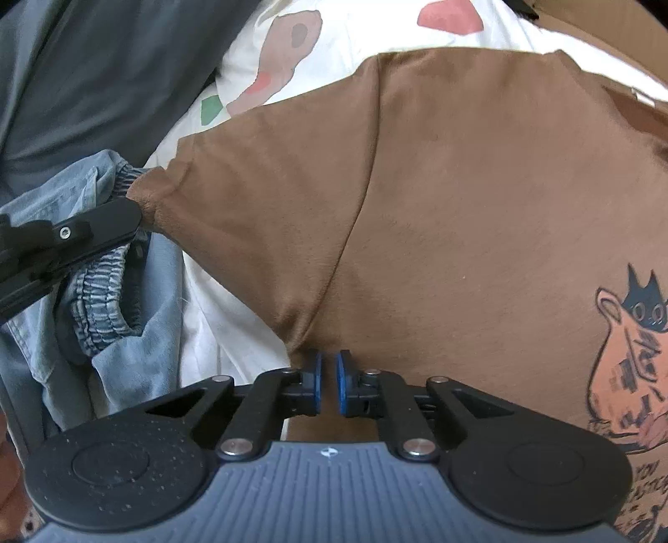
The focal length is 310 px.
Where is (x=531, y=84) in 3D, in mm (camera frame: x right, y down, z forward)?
(162, -162, 175)

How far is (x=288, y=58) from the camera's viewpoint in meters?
0.261

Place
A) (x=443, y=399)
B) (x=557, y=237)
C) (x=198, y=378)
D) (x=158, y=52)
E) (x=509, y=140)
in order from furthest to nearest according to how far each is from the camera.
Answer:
(x=158, y=52), (x=198, y=378), (x=509, y=140), (x=557, y=237), (x=443, y=399)

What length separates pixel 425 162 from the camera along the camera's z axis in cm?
18.3

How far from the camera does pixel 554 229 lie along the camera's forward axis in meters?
0.147

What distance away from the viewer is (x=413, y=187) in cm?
18.2

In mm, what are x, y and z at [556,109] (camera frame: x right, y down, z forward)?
(173, -134, 164)

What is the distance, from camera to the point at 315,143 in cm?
20.4

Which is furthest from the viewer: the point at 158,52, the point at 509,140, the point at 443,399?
the point at 158,52

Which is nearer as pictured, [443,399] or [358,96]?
[443,399]

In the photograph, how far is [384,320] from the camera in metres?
0.169

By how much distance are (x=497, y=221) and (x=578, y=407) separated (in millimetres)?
118

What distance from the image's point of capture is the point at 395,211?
0.597 ft

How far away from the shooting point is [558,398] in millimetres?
126

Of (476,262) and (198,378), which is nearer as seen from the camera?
(476,262)

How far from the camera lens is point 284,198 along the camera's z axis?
0.604 feet

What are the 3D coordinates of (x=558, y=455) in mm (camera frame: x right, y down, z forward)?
(48, 37, 45)

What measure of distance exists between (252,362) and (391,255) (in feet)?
0.369

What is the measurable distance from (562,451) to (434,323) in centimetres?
11.6

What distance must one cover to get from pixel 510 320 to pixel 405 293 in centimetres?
6.2

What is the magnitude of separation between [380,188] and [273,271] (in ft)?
0.279

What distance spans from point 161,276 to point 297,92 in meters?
0.208

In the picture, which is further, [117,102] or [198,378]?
[117,102]
